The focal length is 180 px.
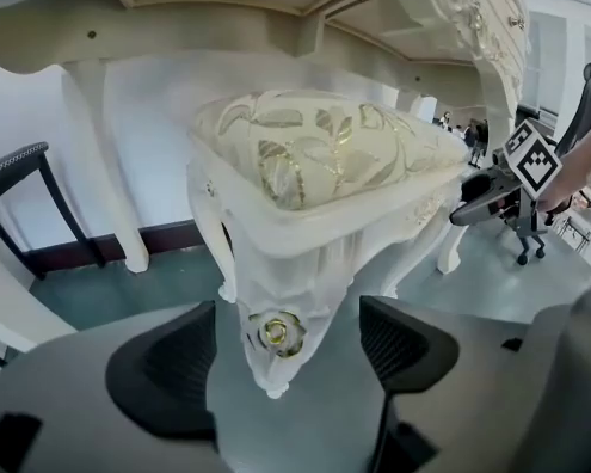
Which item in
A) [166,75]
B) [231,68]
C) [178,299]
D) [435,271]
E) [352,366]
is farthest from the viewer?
[435,271]

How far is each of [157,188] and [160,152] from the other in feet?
0.331

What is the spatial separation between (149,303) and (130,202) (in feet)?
0.904

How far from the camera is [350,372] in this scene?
356 mm

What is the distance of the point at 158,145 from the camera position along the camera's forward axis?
0.327 metres

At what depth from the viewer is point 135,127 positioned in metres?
0.273

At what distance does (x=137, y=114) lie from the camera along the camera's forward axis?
0.258 meters

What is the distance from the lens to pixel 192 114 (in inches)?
12.62

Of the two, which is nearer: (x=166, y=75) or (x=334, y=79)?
(x=166, y=75)

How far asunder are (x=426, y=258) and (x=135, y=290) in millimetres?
987

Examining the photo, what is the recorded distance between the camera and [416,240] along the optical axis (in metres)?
0.318

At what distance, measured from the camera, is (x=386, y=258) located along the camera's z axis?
0.612m

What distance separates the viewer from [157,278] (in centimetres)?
44.7

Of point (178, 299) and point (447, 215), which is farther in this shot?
point (178, 299)

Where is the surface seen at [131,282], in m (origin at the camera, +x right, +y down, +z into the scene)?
(-0.479, 0.149, 0.420)

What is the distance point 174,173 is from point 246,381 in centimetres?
50.7

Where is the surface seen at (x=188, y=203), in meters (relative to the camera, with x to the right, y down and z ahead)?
(-0.311, -0.090, 0.467)
